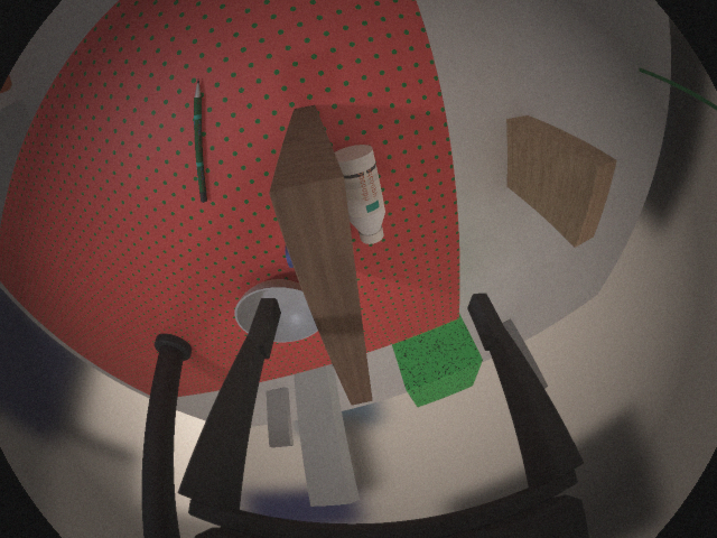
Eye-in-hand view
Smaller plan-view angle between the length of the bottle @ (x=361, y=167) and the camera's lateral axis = 77°
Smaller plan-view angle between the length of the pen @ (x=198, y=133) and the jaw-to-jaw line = 78°
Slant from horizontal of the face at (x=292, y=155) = 90°
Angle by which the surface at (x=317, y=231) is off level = 0°
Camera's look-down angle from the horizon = 45°
